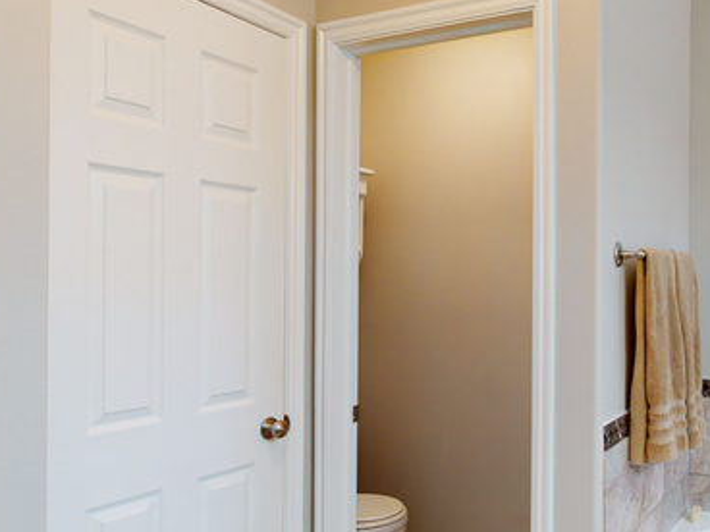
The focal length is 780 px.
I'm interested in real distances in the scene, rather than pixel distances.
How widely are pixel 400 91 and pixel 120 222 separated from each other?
6.31ft

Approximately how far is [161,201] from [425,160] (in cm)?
169

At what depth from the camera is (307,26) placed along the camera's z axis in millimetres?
2512

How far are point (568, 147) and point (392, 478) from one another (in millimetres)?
2114

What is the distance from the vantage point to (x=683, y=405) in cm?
216

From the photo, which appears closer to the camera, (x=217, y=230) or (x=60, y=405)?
(x=60, y=405)

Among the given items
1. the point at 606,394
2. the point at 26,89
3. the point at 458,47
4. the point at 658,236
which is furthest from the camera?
the point at 458,47

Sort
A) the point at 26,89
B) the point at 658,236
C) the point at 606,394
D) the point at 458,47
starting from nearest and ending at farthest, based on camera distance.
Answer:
the point at 26,89 → the point at 606,394 → the point at 658,236 → the point at 458,47

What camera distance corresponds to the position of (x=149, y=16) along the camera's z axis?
6.91 feet

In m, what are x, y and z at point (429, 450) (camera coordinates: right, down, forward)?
(0.35, 0.84, 3.48)

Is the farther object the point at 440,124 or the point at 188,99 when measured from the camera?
the point at 440,124

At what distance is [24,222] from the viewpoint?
5.33 ft

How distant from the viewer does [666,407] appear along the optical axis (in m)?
2.02

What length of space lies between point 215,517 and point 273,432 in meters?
0.28

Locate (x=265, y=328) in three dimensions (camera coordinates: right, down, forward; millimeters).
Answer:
(-221, 188, 2313)

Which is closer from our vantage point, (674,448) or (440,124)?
(674,448)

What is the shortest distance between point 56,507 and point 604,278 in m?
1.36

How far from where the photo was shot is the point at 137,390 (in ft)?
6.59

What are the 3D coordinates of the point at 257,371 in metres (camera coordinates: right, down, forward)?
(-0.24, 0.30, 2.29)

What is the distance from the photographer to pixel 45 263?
1640 millimetres

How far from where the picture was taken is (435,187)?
3514mm

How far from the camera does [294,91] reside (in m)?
2.45

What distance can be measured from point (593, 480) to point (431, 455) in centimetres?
167
